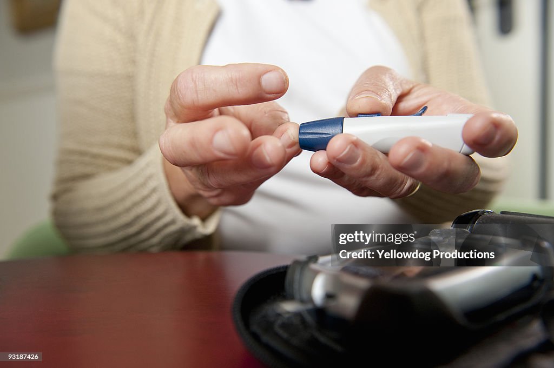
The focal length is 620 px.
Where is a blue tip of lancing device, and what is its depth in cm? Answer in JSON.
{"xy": [319, 133], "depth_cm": 37.7}
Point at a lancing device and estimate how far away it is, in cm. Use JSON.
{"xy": [388, 131], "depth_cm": 36.3}
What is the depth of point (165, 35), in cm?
56.3
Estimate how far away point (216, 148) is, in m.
0.35
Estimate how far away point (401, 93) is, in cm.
42.3
